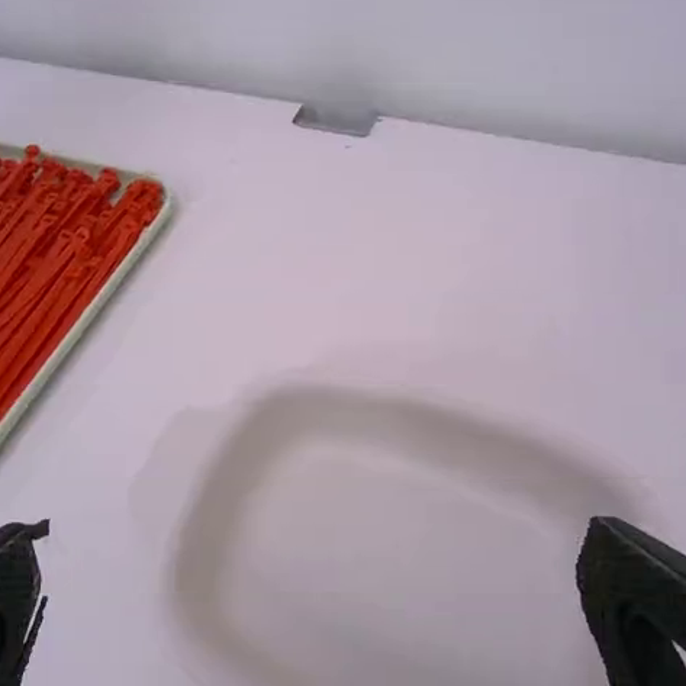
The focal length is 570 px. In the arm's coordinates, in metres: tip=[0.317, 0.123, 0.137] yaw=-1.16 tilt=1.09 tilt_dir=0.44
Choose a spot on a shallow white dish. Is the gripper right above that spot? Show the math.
Shallow white dish: pixel (395, 541)
Spot straight below the gripper: (343, 676)
Offset right in the image: about 0.026 m
Offset up in the image: about 0.054 m
Image right, in the arm's axes = (cos(yaw), sin(yaw)) = (cos(-1.16), sin(-1.16)) = (0.399, -0.917)
Image up, in the arm's axes = (-sin(yaw), cos(yaw)) = (0.917, 0.399)
Move = offset right * image right + offset up * image up = 0.026 * (0.399, -0.917) + 0.054 * (0.917, 0.399) = (0.060, -0.002) m
Goal = tip + move = (0.317, 0.123) + (0.060, -0.002) = (0.377, 0.121) m
Length of the move = sqrt(0.060^2 + (-0.002)^2) = 0.060 m
Lined up (within 0.02 m)? 0.060 >= 0.02, so no
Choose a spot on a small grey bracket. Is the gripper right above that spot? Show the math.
Small grey bracket: pixel (335, 121)
Spot straight below the gripper: (343, 676)
Offset right in the image: about 0.010 m
Offset up in the image: about 0.399 m
Image right, in the arm's axes = (cos(yaw), sin(yaw)) = (cos(-1.16), sin(-1.16)) = (0.399, -0.917)
Image up, in the arm's axes = (-sin(yaw), cos(yaw)) = (0.917, 0.399)
Move = offset right * image right + offset up * image up = 0.010 * (0.399, -0.917) + 0.399 * (0.917, 0.399) = (0.370, 0.150) m
Goal = tip + move = (0.317, 0.123) + (0.370, 0.150) = (0.687, 0.273) m
Length of the move = sqrt(0.370^2 + 0.150^2) = 0.399 m
Lined up (within 0.02 m)? 0.399 >= 0.02, so no
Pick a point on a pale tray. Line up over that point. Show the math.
Pale tray: pixel (57, 358)
Spot straight below the gripper: (343, 676)
Offset right in the image: about -0.157 m
Offset up in the image: about 0.159 m
Image right, in the arm's axes = (cos(yaw), sin(yaw)) = (cos(-1.16), sin(-1.16)) = (0.399, -0.917)
Image up, in the arm's axes = (-sin(yaw), cos(yaw)) = (0.917, 0.399)
Move = offset right * image right + offset up * image up = -0.157 * (0.399, -0.917) + 0.159 * (0.917, 0.399) = (0.083, 0.207) m
Goal = tip + move = (0.317, 0.123) + (0.083, 0.207) = (0.400, 0.330) m
Length of the move = sqrt(0.083^2 + 0.207^2) = 0.223 m
Already lined up (within 0.02 m)? 0.223 >= 0.02, so no
